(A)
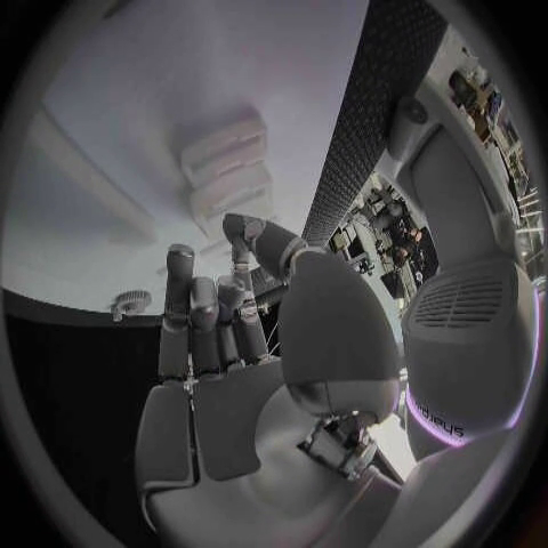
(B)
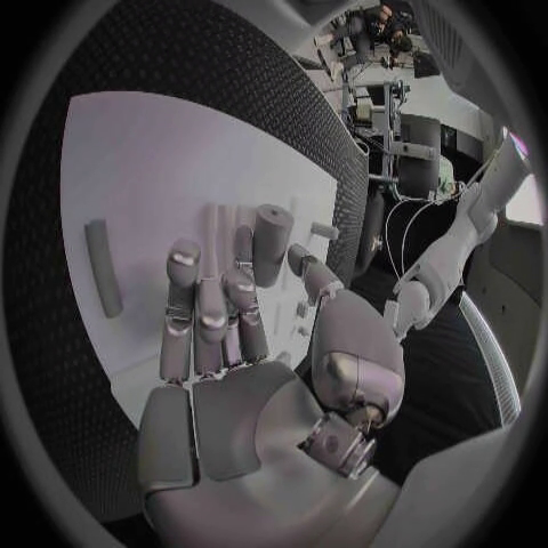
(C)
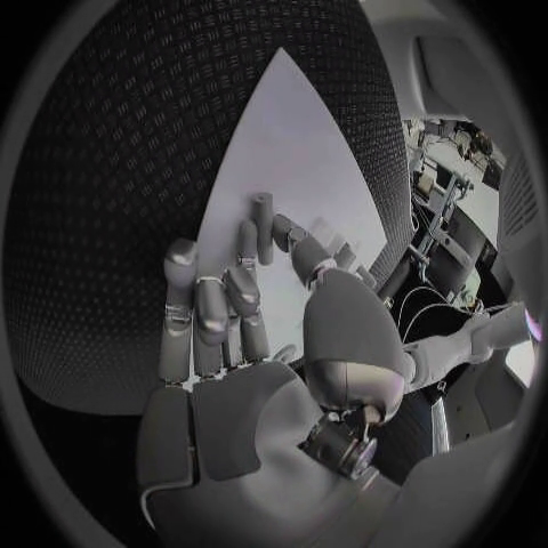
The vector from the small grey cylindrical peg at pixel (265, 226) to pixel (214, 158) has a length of 57 mm.
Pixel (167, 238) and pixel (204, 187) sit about 42 mm from each other.
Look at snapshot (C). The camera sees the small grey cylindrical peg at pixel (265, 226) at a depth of 120 mm.
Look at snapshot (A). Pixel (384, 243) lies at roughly 2342 mm from the camera.
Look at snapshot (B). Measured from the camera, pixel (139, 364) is 99 mm away.
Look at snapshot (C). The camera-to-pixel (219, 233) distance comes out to 114 mm.
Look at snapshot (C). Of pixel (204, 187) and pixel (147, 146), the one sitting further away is pixel (204, 187).
